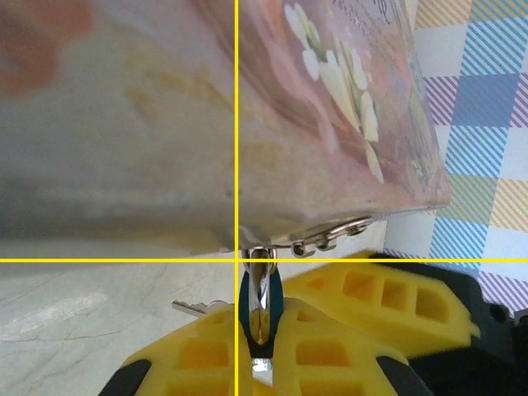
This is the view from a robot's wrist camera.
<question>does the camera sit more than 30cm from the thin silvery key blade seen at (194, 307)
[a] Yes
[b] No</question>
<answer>[b] No</answer>
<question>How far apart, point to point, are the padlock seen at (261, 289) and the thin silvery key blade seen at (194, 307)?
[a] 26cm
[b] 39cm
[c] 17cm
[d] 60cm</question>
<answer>[c] 17cm</answer>
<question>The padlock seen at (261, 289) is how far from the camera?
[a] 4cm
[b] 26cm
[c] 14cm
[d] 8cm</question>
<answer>[d] 8cm</answer>
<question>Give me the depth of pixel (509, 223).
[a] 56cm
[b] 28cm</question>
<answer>[a] 56cm</answer>
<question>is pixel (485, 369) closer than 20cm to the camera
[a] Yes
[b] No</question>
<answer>[a] Yes</answer>
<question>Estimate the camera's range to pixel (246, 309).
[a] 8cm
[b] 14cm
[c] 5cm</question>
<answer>[a] 8cm</answer>
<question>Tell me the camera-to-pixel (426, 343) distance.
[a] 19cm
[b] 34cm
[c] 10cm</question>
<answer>[c] 10cm</answer>
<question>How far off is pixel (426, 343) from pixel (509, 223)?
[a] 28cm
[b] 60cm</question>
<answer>[b] 60cm</answer>
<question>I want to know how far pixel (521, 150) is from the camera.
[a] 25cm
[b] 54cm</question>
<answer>[b] 54cm</answer>
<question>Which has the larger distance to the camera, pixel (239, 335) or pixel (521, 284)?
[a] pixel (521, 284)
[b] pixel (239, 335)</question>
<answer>[a] pixel (521, 284)</answer>
